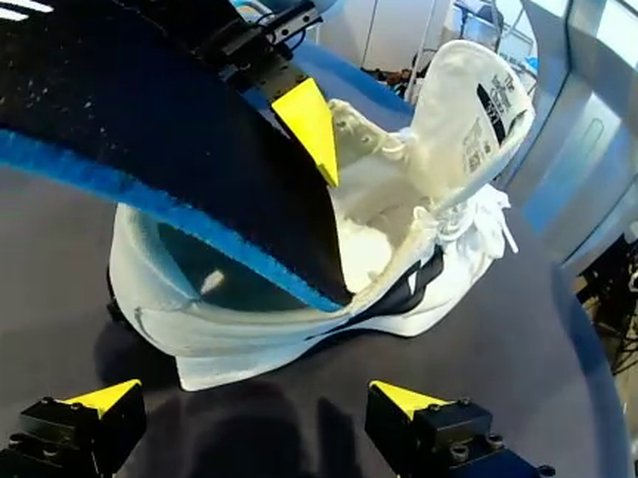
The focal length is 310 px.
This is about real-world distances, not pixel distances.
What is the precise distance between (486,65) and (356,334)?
0.180 metres

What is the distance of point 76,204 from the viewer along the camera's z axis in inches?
8.95

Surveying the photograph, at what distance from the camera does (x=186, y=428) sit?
14.4cm

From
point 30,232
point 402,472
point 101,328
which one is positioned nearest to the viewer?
point 402,472

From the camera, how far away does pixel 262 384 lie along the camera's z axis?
171 millimetres

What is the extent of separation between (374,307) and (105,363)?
173 mm

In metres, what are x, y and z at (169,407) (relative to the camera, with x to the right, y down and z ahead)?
(-0.085, 0.100, 0.149)

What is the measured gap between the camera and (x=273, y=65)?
0.460ft

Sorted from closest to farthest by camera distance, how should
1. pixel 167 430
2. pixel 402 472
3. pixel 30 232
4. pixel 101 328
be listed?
1. pixel 402 472
2. pixel 167 430
3. pixel 101 328
4. pixel 30 232

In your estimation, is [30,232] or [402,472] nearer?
[402,472]

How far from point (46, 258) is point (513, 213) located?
1.639ft

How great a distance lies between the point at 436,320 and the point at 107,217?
28.1cm

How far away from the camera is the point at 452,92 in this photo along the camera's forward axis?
140mm

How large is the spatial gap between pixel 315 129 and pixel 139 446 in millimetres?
193

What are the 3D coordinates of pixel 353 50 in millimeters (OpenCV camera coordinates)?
(348, -1512, 2190)

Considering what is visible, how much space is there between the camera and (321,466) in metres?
0.146

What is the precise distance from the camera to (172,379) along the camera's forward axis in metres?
0.160

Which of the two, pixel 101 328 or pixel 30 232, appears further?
pixel 30 232

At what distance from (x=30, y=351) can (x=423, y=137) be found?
29.6 cm

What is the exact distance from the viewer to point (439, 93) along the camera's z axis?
0.146 metres

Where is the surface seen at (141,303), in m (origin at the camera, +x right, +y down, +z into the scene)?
(-0.071, 0.025, 0.109)

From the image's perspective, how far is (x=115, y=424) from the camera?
67 millimetres

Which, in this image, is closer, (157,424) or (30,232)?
(157,424)
